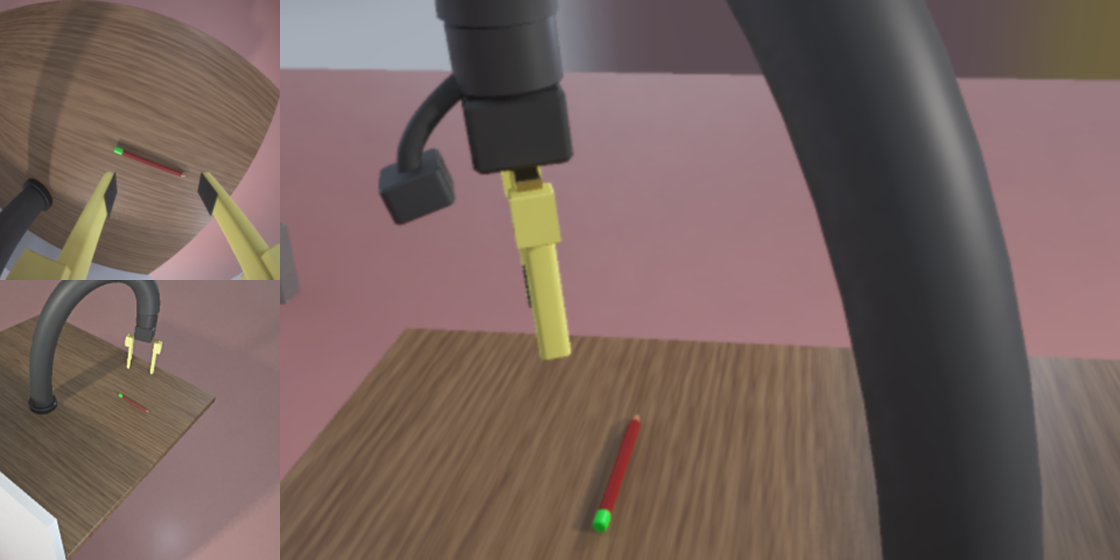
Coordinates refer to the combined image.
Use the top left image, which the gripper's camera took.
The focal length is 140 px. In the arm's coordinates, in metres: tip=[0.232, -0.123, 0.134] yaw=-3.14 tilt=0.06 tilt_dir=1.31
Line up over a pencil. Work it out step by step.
Pencil: pixel (148, 162)
Spot straight below the gripper: (154, 139)
Error right in the image: about -0.008 m
Error up in the image: about -0.036 m
Image right, in the arm's axes = (cos(yaw), sin(yaw)) = (cos(-3.14), sin(-3.14)) = (-1.000, -0.002)
Image up, in the arm's axes = (-sin(yaw), cos(yaw)) = (0.002, -1.000)
Move = error right * image right + error up * image up = -0.008 * (-1.000, -0.002) + (-0.036) * (0.002, -1.000) = (0.008, 0.036) m
Target = tip + move = (0.232, -0.123) + (0.008, 0.036) = (0.240, -0.087) m
Length of the move = sqrt(0.008^2 + 0.036^2) = 0.037 m
Lined up to begin with (within 0.02 m)? 0.037 >= 0.02, so no
